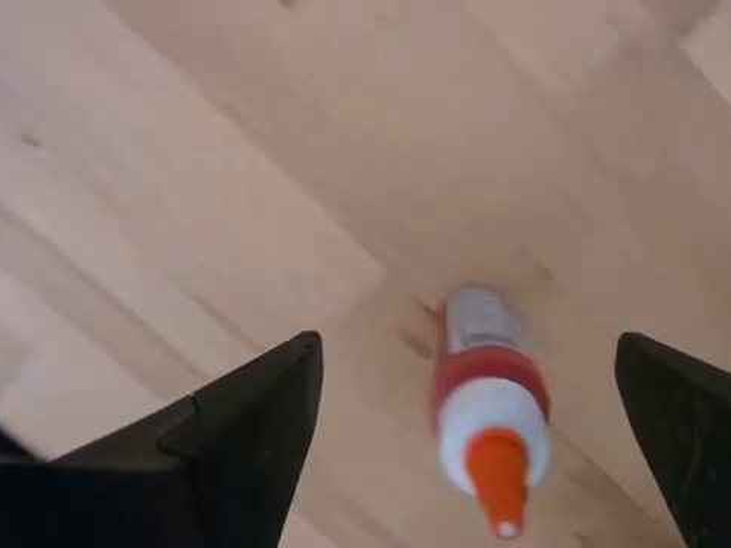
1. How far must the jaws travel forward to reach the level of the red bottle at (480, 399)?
Around 16 millimetres.
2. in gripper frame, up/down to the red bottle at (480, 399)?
Down: 21 millimetres.
